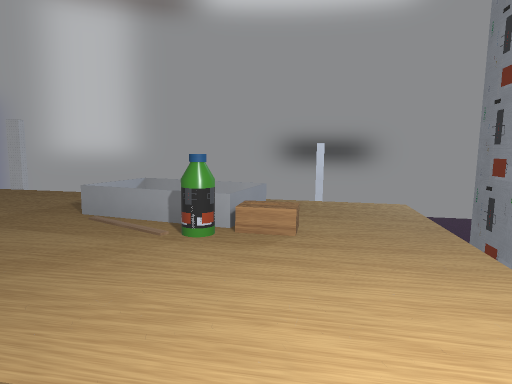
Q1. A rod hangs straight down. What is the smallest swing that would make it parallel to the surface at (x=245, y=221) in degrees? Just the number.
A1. 0

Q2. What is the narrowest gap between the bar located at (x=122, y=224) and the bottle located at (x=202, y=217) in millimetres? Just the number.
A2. 22

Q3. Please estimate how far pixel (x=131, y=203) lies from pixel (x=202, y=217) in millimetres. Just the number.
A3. 221

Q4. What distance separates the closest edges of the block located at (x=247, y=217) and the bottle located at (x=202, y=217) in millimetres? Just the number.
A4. 36

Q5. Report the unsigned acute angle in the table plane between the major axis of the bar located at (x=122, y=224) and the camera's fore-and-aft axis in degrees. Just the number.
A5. 56

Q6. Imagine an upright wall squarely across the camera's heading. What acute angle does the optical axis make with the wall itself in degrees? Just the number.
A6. 83

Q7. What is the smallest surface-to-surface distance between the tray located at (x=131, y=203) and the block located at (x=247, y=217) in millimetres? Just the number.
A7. 11

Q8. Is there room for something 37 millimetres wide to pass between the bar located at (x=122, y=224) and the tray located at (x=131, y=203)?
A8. no

